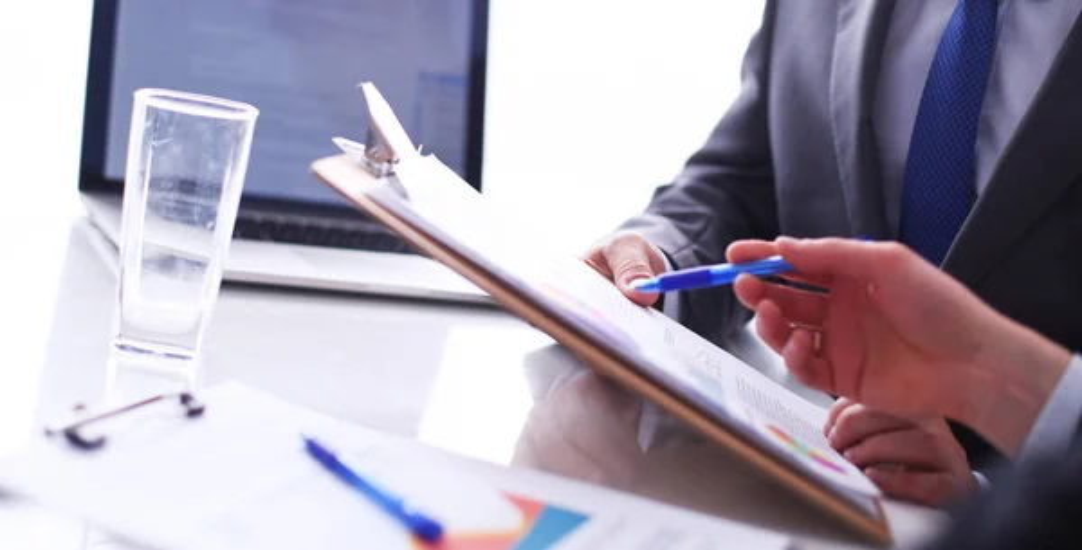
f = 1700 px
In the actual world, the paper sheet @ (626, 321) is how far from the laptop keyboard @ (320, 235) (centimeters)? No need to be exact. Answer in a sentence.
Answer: The segment joining the paper sheet @ (626, 321) and the laptop keyboard @ (320, 235) has a length of 51 cm.
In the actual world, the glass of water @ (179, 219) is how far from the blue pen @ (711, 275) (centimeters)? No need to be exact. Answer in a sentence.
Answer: The segment joining the glass of water @ (179, 219) and the blue pen @ (711, 275) has a length of 28 cm.
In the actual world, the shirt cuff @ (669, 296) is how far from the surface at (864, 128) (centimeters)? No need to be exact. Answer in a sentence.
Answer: The segment joining the shirt cuff @ (669, 296) and the surface at (864, 128) has a length of 19 cm.
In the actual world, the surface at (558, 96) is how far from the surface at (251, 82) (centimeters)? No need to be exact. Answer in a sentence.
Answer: The segment joining the surface at (558, 96) and the surface at (251, 82) has a length of 30 cm.
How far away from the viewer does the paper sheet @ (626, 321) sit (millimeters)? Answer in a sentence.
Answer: In this image, the depth of the paper sheet @ (626, 321) is roughly 834 mm.
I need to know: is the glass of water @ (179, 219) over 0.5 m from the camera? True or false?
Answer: True
